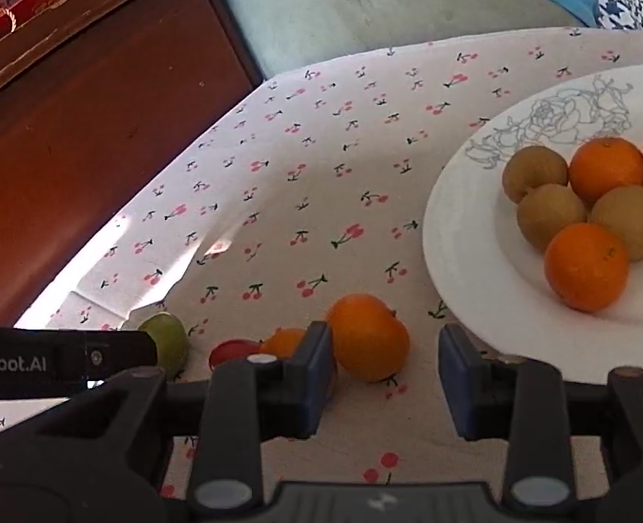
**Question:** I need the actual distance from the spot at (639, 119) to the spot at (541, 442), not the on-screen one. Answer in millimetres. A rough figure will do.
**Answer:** Somewhere around 232 mm.

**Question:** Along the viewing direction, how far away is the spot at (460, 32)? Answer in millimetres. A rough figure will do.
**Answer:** Estimated at 376 mm.

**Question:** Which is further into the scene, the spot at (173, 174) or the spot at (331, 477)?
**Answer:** The more distant is the spot at (173, 174).

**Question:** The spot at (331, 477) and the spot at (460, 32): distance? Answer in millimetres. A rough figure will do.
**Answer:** roughly 335 mm

